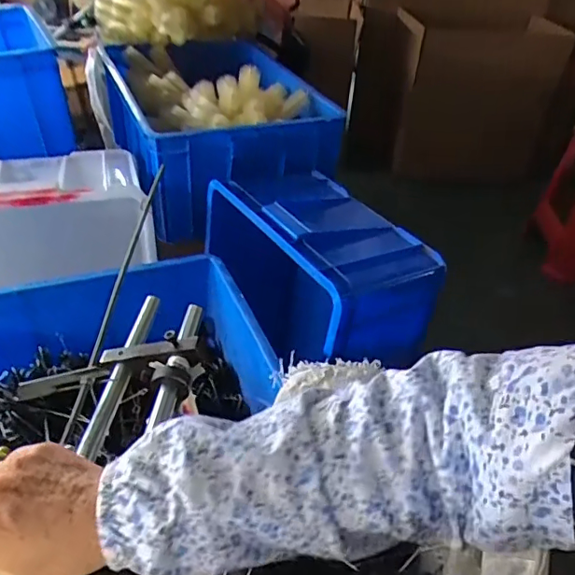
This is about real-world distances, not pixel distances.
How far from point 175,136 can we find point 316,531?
790 millimetres

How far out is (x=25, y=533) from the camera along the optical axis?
29.1cm

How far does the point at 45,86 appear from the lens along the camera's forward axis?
3.466 ft

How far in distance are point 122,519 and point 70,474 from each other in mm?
48

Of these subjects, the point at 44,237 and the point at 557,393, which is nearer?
the point at 557,393

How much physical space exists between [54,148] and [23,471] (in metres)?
0.97

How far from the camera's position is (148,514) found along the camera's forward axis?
28.9 cm

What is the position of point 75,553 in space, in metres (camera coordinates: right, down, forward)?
(-0.117, 0.146, 0.298)

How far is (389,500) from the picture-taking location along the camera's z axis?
30.6 cm

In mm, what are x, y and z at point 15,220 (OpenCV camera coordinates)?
(-582, -143, 1158)

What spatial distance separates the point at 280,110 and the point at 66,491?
89.6cm

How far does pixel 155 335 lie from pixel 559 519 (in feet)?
2.51

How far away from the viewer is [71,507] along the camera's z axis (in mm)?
301

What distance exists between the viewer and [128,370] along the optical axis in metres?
0.49

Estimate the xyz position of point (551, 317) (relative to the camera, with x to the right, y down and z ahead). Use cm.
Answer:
(84.4, 9.7, 173.3)

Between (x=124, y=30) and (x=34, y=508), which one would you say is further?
(x=124, y=30)

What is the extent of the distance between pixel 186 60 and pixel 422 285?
0.82 meters

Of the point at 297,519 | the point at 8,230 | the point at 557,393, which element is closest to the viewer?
the point at 557,393

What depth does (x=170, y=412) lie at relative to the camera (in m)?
0.47

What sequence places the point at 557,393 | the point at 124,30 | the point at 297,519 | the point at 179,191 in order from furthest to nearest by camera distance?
the point at 124,30, the point at 179,191, the point at 297,519, the point at 557,393

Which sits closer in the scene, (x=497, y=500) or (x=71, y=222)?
(x=497, y=500)

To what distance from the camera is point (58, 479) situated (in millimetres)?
315

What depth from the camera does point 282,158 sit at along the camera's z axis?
1021mm
